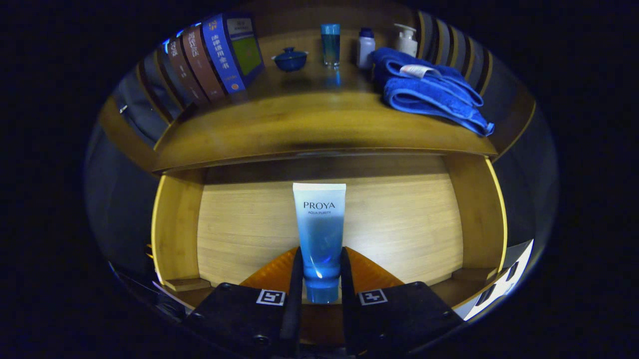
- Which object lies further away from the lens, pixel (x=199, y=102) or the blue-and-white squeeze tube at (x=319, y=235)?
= pixel (x=199, y=102)
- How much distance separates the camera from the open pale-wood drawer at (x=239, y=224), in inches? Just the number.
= 8.9
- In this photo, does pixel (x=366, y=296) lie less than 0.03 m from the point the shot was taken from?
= nope
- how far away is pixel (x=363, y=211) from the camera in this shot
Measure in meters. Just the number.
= 0.225
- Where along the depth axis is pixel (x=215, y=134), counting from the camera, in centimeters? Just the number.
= 16.6
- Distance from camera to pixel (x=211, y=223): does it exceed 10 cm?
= yep
